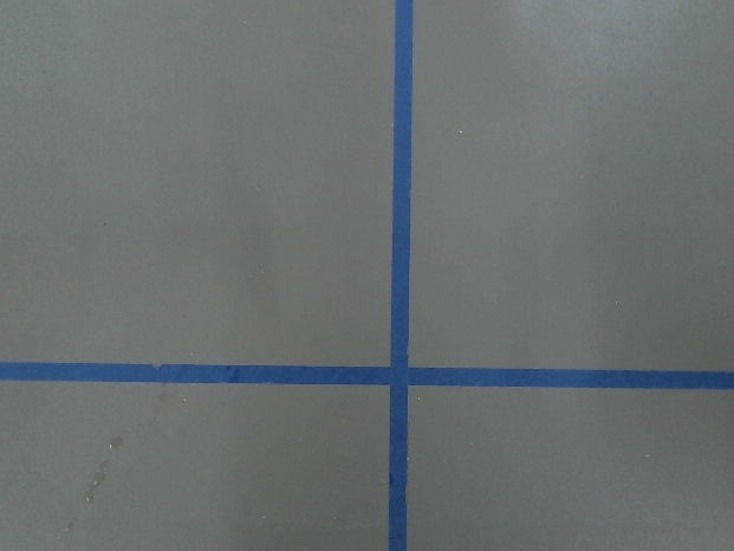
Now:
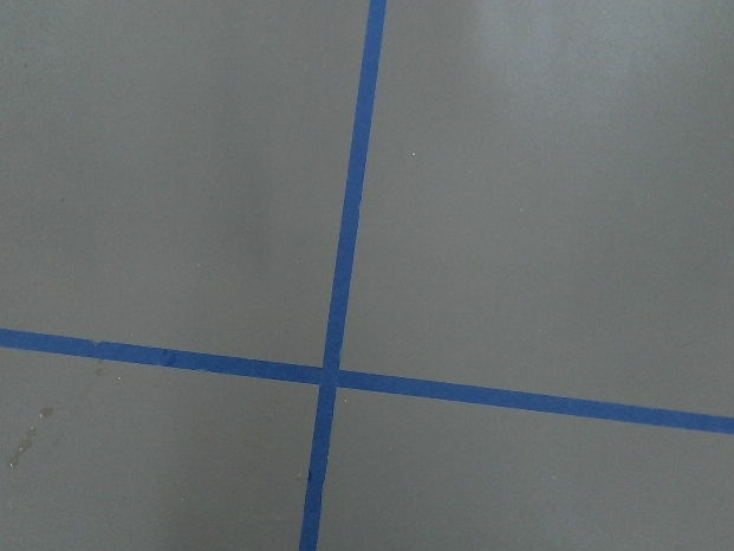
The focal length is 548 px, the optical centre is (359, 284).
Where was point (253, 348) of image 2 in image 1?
[317, 354]
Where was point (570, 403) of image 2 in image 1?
[656, 376]
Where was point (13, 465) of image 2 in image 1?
[90, 499]
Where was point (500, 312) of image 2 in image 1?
[571, 288]
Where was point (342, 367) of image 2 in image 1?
[411, 364]
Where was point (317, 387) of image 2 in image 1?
[388, 387]
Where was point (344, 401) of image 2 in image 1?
[418, 399]
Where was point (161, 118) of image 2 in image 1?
[194, 128]
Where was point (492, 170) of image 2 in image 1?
[546, 139]
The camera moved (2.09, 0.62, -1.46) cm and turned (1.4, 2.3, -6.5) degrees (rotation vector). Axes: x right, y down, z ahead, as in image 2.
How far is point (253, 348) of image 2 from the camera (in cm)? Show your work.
Match in image 1: (317, 354)
Lens distortion: small
With the camera's turn undone = (317, 354) rotated by (-1.4, -2.3, 6.5) degrees = (286, 361)
Parallax in x = 286 - 253 = 33 px
Pixels from centre = 286 - 359 = -73 px
Depth = (focal length × move right - pixels from centre × move ahead) / parallax = (548 × 2.09 - (-73) × (-1.46)) / 33 = (1145.32 - 106.58) / 33 = 1038.74 / 33 = 31.5 cm
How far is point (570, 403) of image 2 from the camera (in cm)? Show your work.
Match in image 1: (656, 376)
Lens distortion: small
With the camera's turn undone = (656, 376) rotated by (-1.4, -2.3, 6.5) degrees = (617, 419)
Parallax in x = 617 - 570 = 47 px
Pixels from centre = 617 - 359 = 258 px
Depth = (focal length × move right - pixels from centre × move ahead) / parallax = (548 × 2.09 - 258 × (-1.46)) / 47 = (1145.32 - (-376.68)) / 47 = 1522 / 47 = 32.4 cm
